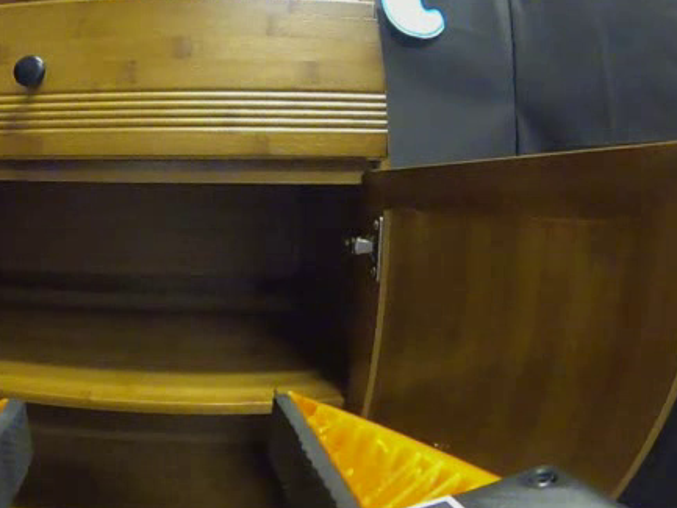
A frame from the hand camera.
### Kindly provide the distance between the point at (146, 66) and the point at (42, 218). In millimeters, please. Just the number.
468

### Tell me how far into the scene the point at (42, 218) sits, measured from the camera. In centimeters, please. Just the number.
67.5

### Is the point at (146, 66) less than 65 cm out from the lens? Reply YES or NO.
YES

